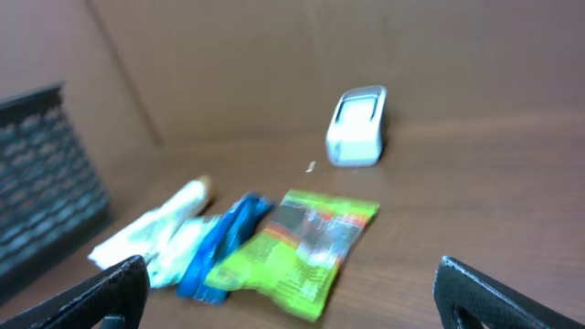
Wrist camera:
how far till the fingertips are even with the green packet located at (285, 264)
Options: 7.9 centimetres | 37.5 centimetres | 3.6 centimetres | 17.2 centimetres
17.2 centimetres
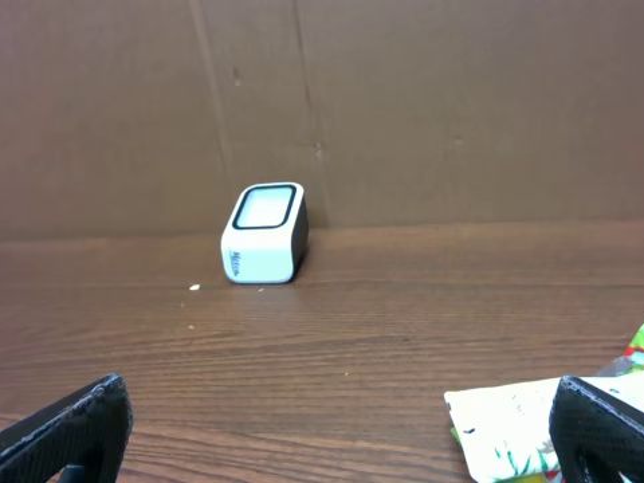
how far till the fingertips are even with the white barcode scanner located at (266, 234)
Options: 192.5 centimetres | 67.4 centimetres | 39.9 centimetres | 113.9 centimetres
39.9 centimetres
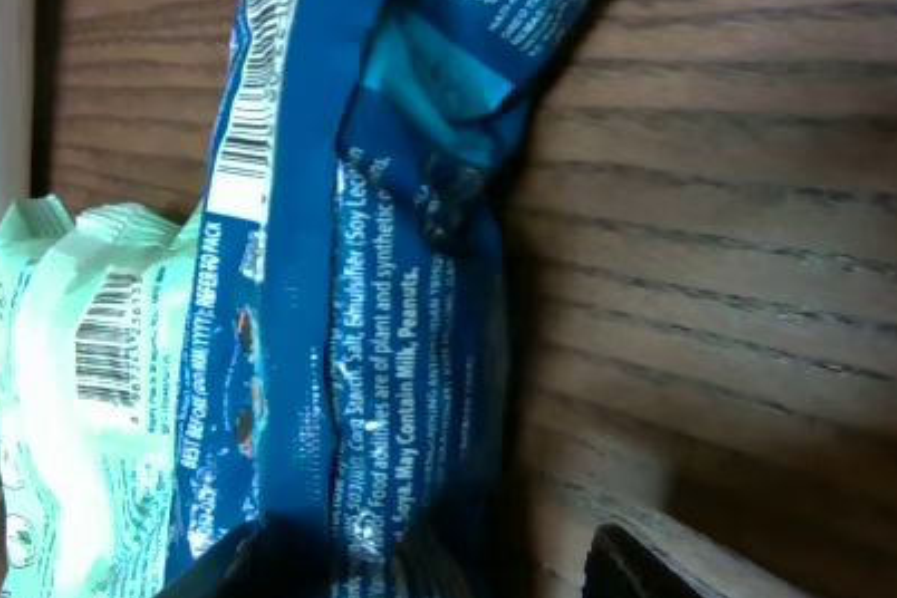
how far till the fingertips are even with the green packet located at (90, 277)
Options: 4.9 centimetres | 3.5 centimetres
4.9 centimetres
